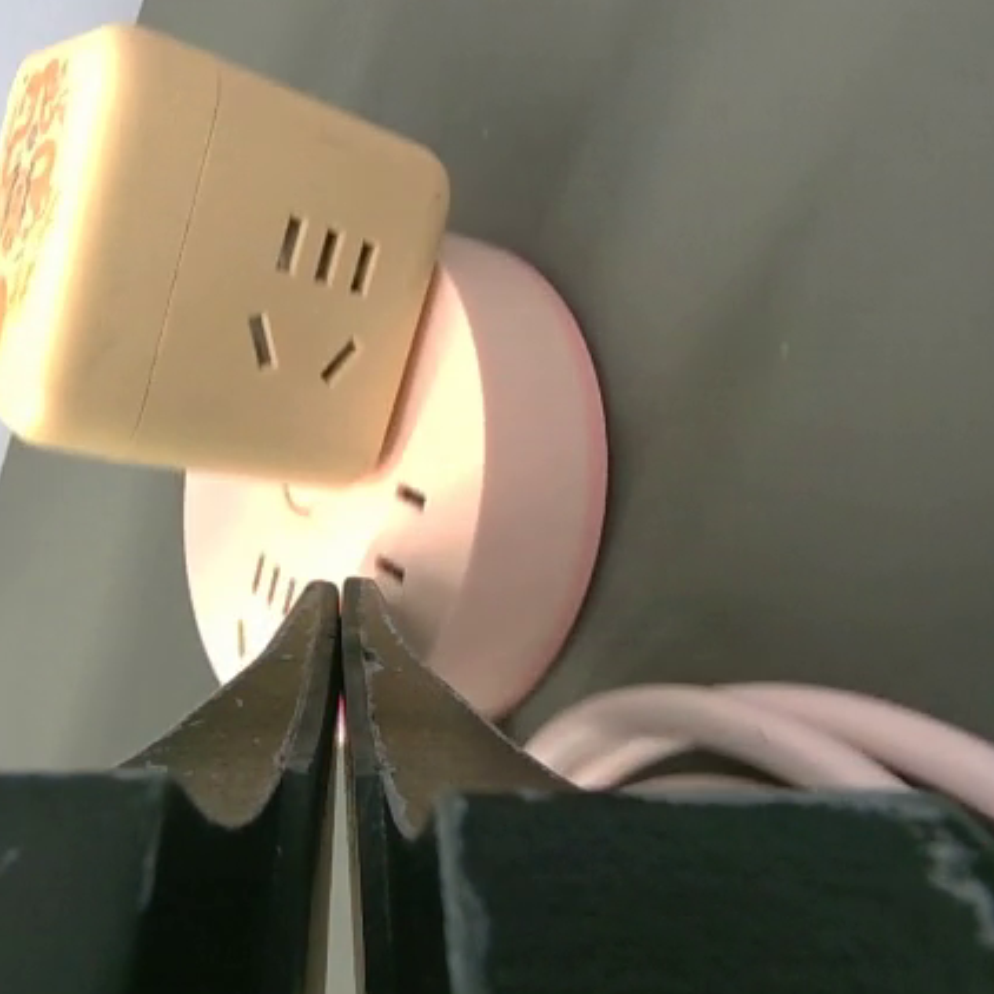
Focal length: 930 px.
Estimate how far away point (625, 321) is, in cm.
15.4
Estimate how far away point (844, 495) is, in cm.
12.1
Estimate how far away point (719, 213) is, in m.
0.141
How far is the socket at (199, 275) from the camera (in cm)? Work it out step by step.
Actual span ~ 5.5 cm
Endpoints: (155, 464), (247, 72)
Apparent span = sqrt((247 - 155)**2 + (464 - 72)**2) = 403 px
Distance from the camera = focal length * actual span / apparent span = 930 * 5.5 / 403 = 12.7 cm
